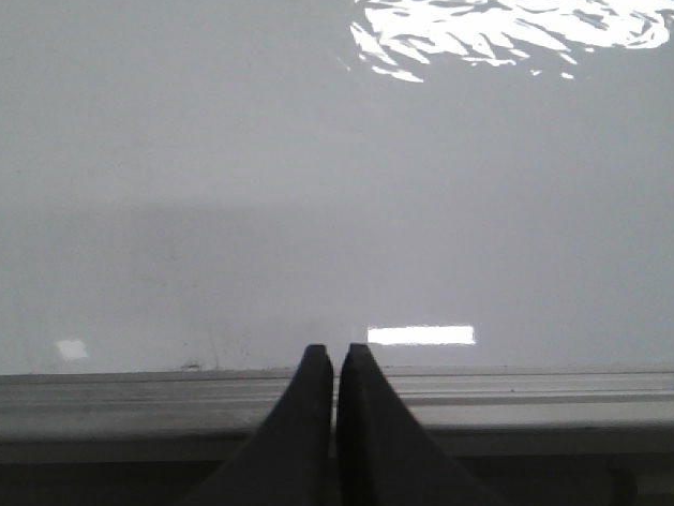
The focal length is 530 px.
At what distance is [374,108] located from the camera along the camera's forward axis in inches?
7.03

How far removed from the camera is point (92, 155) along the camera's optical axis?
0.574 ft

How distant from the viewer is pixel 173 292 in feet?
0.563

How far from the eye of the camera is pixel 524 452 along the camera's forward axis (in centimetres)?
16.3

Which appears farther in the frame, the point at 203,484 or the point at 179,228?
the point at 179,228

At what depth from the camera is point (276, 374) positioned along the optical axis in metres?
0.170

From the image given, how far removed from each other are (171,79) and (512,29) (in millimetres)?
118

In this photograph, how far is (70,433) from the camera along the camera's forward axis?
16.2cm

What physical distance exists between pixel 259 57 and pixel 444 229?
0.084 m

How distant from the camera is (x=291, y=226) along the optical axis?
17.2 centimetres

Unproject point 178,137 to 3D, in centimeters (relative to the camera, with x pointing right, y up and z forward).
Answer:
(-5.3, 3.8, 17.5)

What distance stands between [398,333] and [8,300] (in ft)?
0.414

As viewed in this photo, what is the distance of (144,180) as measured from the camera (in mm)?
174

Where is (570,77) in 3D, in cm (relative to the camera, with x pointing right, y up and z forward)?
(8.0, 6.0, 18.1)

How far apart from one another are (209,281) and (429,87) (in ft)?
0.324

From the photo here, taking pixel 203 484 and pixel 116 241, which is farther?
pixel 116 241

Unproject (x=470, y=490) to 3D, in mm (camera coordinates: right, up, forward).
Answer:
(17, -29, 67)

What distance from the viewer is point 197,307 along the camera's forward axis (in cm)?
17.1

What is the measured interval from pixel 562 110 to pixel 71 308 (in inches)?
6.90

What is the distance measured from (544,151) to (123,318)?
149mm

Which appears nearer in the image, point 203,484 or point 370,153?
point 203,484
